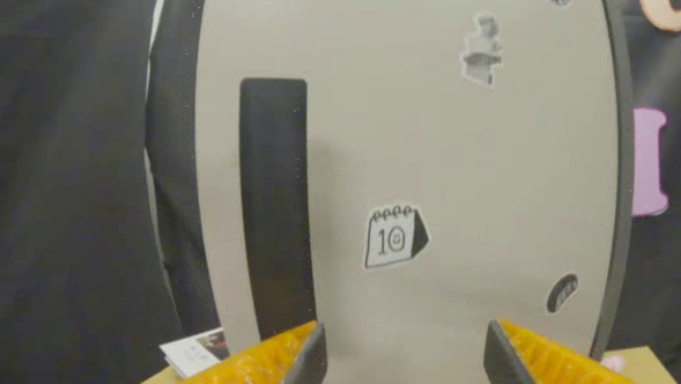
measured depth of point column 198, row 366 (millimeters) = 623
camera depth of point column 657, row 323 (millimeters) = 691
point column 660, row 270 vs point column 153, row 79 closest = point column 660, row 270
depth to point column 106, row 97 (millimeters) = 905
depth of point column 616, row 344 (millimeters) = 746
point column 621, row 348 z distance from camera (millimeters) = 741
